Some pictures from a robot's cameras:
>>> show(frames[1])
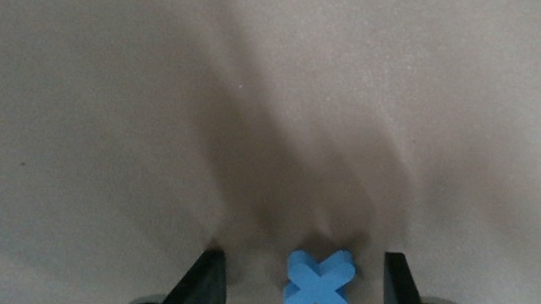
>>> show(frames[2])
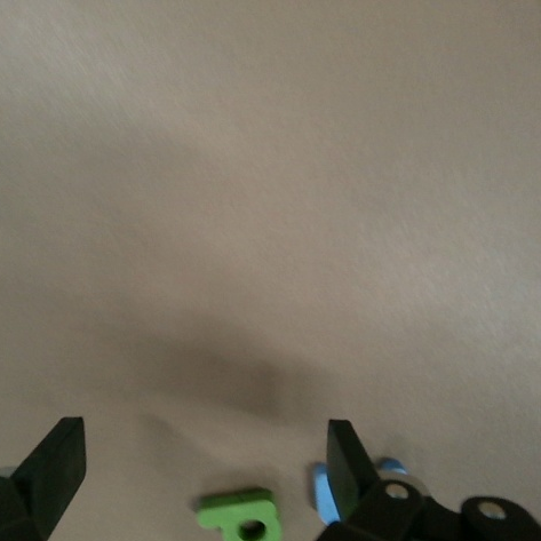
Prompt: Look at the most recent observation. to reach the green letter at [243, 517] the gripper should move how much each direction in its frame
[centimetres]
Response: In gripper coordinates, the offset from the fingertips to the green letter at [243, 517] is 1.4 centimeters to the right, 3.4 centimeters down and 0.9 centimeters forward.

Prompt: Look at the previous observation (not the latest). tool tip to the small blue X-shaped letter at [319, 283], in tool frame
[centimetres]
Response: The three-part move needed to put the fingertips on the small blue X-shaped letter at [319, 283] is 0.7 centimeters to the right, 0.8 centimeters up and 1.3 centimeters back.

